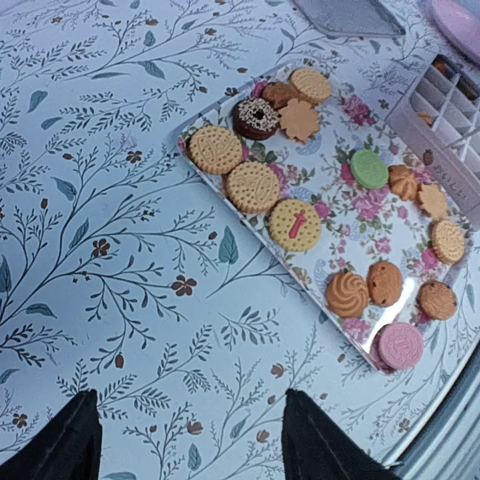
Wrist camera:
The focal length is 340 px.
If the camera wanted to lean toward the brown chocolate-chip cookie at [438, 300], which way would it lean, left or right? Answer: Right
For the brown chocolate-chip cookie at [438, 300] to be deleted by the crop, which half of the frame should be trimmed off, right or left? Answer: Right
